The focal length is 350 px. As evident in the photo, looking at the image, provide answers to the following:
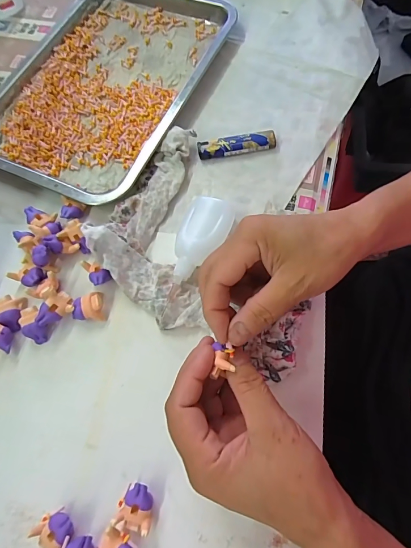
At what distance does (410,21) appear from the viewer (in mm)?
659

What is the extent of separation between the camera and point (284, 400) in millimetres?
277

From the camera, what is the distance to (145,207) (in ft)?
1.11

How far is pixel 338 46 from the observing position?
1.261 feet

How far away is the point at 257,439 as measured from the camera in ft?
0.69

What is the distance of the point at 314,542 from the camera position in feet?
0.65

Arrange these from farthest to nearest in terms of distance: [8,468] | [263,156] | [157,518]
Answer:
[263,156] > [8,468] > [157,518]

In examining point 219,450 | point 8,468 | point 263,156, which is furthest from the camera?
point 263,156

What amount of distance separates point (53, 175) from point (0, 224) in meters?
0.07

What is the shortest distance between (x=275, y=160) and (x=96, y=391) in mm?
274

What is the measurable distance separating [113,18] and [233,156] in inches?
10.92

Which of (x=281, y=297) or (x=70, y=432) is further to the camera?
(x=70, y=432)

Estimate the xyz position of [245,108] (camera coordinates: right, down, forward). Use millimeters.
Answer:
(46, -186, 384)

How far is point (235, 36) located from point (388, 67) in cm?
41.3

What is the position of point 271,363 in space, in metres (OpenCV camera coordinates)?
(0.052, 0.069, 0.274)

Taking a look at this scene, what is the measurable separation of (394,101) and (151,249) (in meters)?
0.52

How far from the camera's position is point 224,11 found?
0.42 meters

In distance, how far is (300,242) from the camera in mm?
225

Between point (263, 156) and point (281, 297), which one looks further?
point (263, 156)

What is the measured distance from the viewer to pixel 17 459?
0.29 metres

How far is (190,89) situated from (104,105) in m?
0.10

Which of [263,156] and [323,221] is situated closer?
[323,221]

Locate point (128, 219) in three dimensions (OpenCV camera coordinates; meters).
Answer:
(-0.073, -0.053, 0.341)
